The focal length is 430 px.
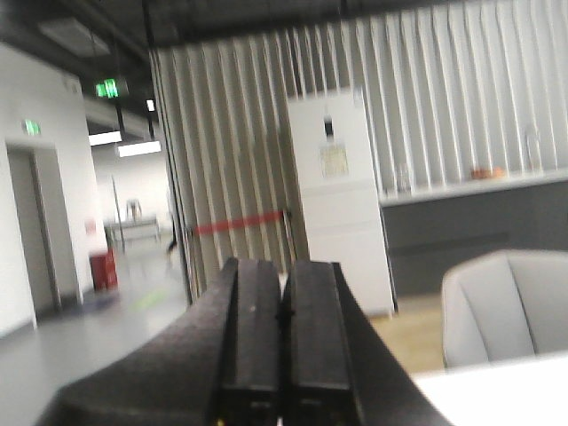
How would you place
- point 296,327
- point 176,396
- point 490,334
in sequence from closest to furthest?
point 176,396 < point 296,327 < point 490,334

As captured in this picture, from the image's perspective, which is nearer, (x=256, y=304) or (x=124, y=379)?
(x=124, y=379)

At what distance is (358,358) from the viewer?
7.6 centimetres

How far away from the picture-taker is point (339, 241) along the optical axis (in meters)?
3.204

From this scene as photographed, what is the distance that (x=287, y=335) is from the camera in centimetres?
9.1

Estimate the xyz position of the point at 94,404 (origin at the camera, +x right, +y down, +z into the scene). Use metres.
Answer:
(-0.026, 0.029, 0.060)

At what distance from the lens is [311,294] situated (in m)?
0.096

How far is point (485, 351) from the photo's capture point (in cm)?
103.5

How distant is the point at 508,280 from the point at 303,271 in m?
1.165

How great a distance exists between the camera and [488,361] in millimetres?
1027

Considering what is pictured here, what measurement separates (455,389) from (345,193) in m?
2.393

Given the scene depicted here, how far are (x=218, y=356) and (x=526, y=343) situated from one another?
1200 mm

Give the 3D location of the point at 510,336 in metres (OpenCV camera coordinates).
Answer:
(0.544, 0.346, 1.057)

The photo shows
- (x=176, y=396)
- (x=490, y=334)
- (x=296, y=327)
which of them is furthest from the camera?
(x=490, y=334)

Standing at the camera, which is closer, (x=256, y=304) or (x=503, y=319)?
(x=256, y=304)

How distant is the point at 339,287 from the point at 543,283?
3.861ft

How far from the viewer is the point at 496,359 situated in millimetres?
1037

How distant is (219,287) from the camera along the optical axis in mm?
95

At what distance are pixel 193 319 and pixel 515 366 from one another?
974mm

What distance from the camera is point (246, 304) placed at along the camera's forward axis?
9.2 centimetres

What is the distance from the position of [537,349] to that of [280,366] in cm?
120.4

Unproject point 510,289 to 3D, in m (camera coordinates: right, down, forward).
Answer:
(0.564, 0.241, 1.096)
